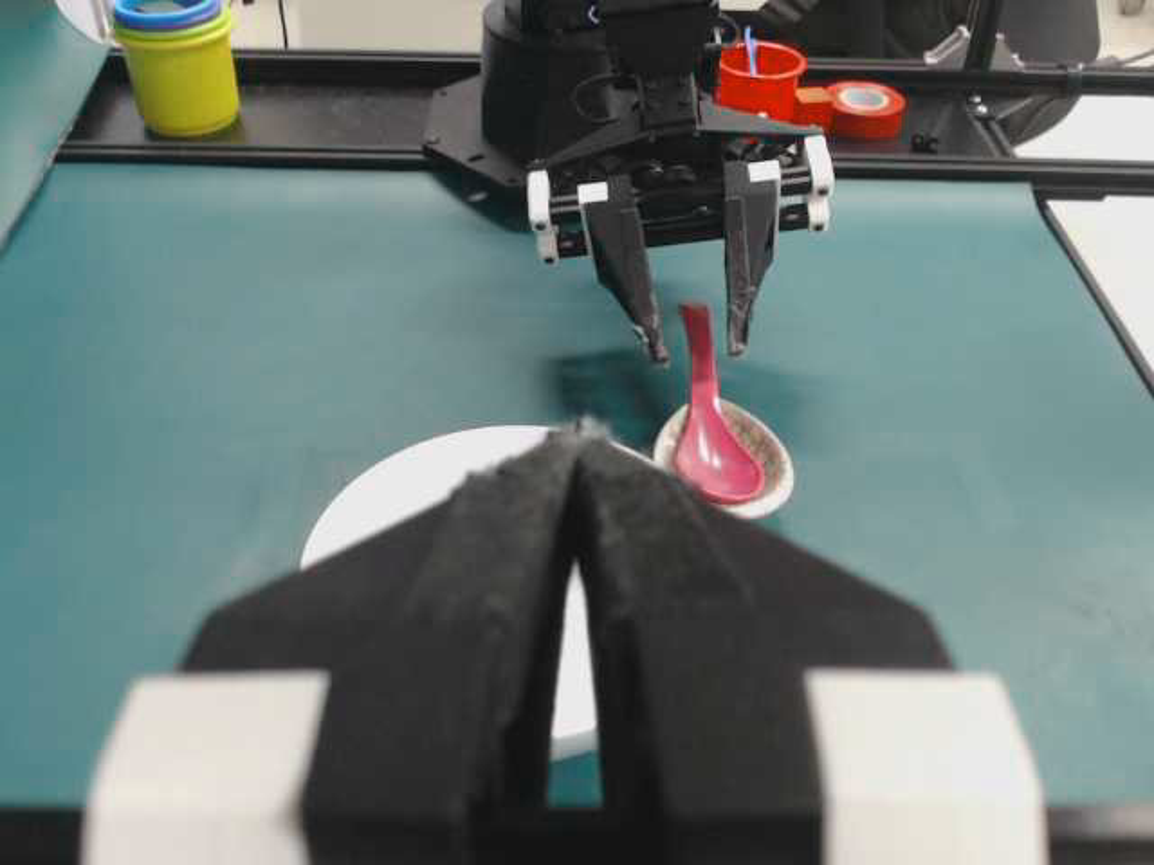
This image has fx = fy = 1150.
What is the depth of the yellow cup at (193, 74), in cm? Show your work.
True span ≈ 6.7 cm
Endpoints: (132, 85), (233, 67)
Span in the image = √((233 - 132)² + (85 - 67)²) = 103 px
Distance from the camera = focal length × true span / span in the image = 1150 × 6.7 / 103 = 74.8 cm
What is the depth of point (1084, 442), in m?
0.552
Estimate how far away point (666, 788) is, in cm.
5.8
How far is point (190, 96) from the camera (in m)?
0.759
